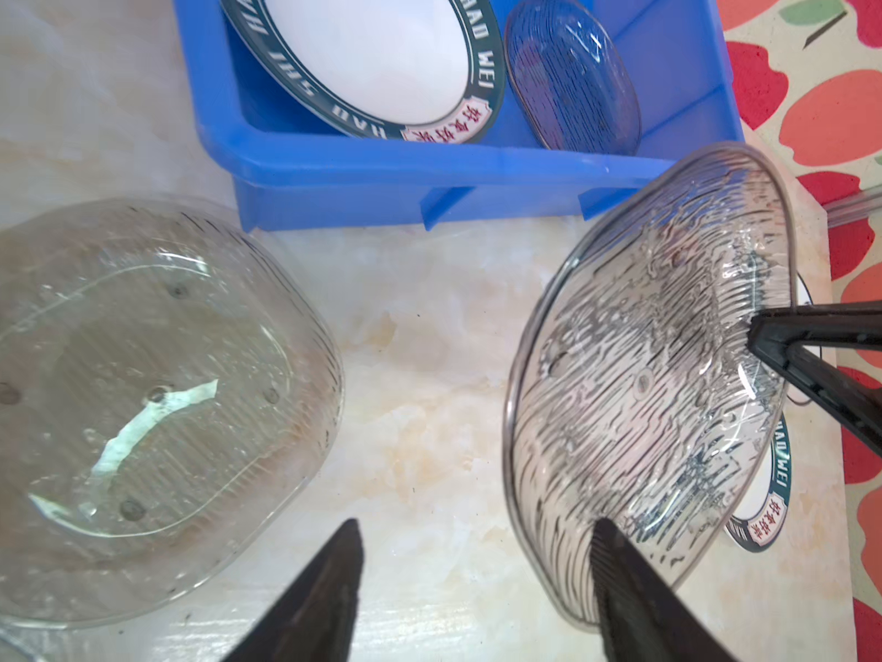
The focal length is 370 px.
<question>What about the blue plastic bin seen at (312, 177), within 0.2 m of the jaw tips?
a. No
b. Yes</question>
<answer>b</answer>
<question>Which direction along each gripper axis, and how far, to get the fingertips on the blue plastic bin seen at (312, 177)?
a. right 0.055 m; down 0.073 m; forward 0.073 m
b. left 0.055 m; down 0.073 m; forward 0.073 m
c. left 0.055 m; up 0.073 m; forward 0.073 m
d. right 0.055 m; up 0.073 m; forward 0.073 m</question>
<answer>c</answer>
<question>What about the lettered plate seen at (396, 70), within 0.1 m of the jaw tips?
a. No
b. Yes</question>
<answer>a</answer>
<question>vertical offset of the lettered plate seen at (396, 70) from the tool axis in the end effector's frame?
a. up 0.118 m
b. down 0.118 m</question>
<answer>a</answer>
